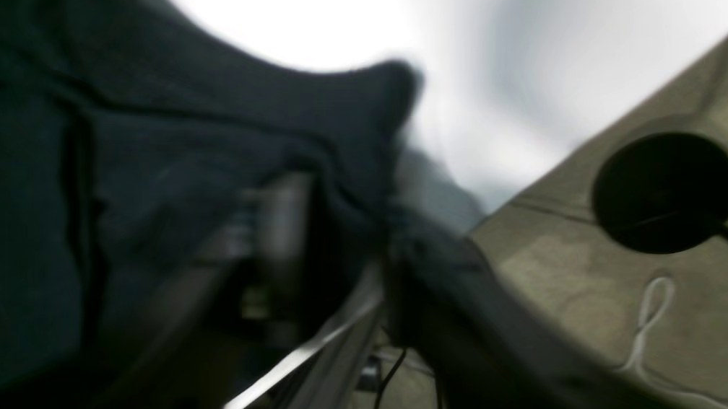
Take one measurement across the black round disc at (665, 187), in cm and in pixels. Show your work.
True span: about 21.0 cm
Endpoints: (665, 133), (665, 253)
Apparent span = 253 - 133 = 120 px
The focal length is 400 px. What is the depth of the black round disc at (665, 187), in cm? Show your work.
Depth = focal length * true span / apparent span = 400 * 21.0 / 120 = 70.0 cm
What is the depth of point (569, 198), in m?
0.723
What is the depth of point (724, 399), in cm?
74.0
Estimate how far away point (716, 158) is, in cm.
63.2
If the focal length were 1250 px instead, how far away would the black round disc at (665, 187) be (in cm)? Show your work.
Depth = focal length * true span / apparent span = 1250 * 21.0 / 120 = 218.8 cm
